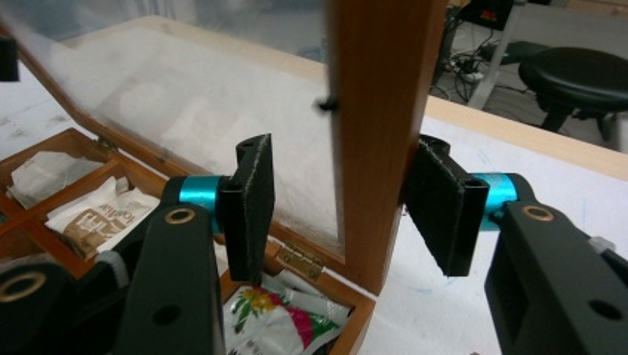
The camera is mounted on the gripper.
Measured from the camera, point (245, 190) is 7.7 cm away.
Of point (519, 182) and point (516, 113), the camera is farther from point (516, 113).
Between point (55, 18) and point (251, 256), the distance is 15.8 cm.
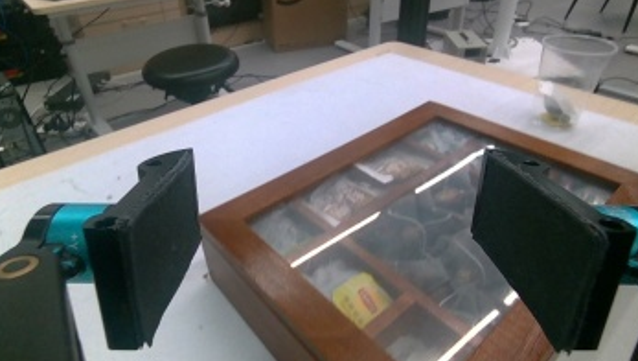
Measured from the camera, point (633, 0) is 297.0 cm away.
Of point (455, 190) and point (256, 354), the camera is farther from point (455, 190).
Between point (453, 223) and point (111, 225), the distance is 23.9 cm.
